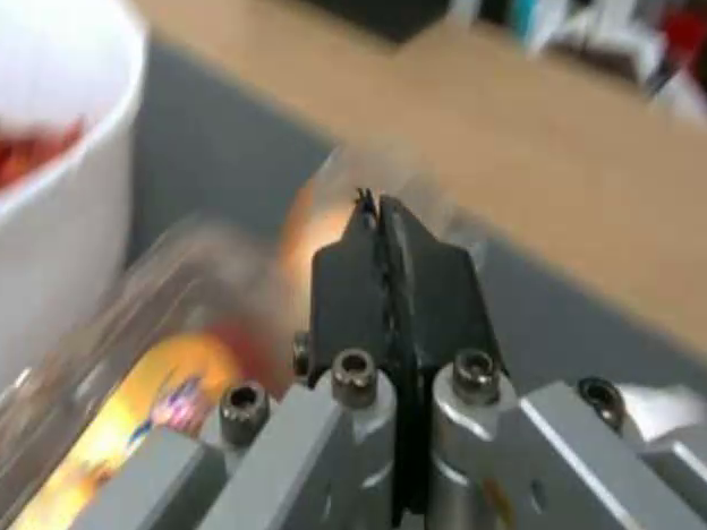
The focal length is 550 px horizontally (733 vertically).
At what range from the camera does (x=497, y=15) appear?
0.710 m

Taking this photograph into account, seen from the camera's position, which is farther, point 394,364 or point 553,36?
point 553,36

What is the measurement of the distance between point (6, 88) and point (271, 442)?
34.0 cm

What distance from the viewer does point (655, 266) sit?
1.179 feet

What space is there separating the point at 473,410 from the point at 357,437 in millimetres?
19

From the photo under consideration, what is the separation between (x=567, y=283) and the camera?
1.106 feet

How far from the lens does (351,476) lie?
0.282ft

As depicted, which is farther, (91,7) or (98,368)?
(91,7)

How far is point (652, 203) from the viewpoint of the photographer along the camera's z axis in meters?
0.405

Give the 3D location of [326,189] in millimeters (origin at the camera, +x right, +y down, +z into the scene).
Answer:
(-14, -28, 270)

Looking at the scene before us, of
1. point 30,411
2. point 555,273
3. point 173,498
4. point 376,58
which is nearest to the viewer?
point 173,498

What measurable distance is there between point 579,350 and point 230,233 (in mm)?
202

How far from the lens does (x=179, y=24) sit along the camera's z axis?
513mm

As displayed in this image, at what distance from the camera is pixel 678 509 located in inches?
2.55

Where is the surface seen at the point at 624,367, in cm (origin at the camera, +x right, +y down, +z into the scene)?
(14.2, 4.0, 29.8)

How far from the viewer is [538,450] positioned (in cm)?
7.6
